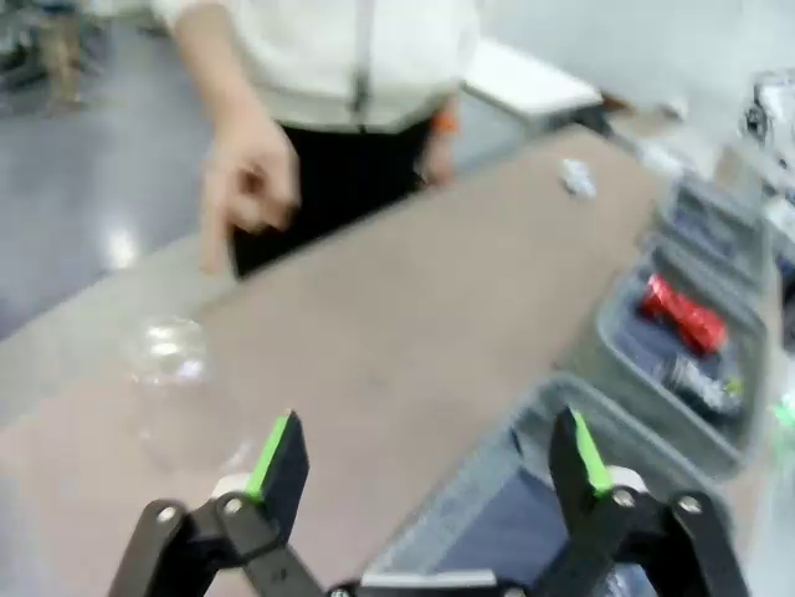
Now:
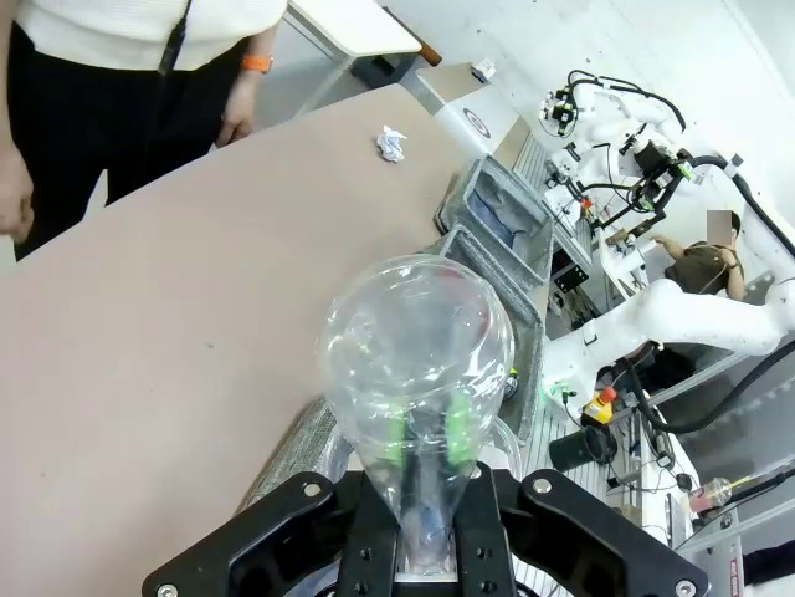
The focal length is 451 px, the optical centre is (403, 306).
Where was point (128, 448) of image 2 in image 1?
[188, 413]
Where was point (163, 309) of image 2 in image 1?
[245, 308]
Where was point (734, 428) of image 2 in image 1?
out of view
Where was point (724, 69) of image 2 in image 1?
out of view
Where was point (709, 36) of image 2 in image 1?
out of view
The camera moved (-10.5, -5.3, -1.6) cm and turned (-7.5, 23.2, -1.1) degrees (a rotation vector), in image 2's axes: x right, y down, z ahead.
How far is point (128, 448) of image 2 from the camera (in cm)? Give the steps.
Match in image 1: (188, 413)
Lens distortion: too large to triangulate
Depth ≈ 26.1 cm
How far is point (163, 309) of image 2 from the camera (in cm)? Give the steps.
Match in image 1: (245, 308)
Lens distortion: too large to triangulate
Depth ≈ 33.6 cm
